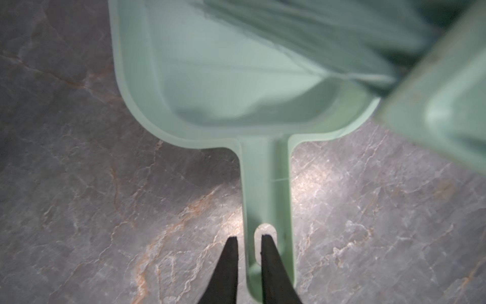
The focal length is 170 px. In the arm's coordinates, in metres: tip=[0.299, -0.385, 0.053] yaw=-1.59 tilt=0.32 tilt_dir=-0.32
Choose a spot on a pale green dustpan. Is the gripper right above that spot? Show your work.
Pale green dustpan: at (211, 89)
Spot straight below the gripper: (239, 211)
Gap right in the image: about -0.018 m
Gap up in the image: about 0.084 m
Image right, in the arm's axes = (cos(yaw), sin(yaw)) = (cos(-1.59), sin(-1.59)) = (-0.019, -1.000)
Image up, in the arm's axes = (-sin(yaw), cos(yaw)) = (1.000, -0.019)
Move = gap right * image right + gap up * image up = -0.018 * (-0.019, -1.000) + 0.084 * (1.000, -0.019) = (0.084, 0.016) m
New position = tip + move = (0.299, -0.385) + (0.084, 0.016) = (0.383, -0.369) m
Length of the move = sqrt(0.084^2 + 0.016^2) = 0.086 m
Lined up (within 0.02 m)? 0.086 >= 0.02, so no
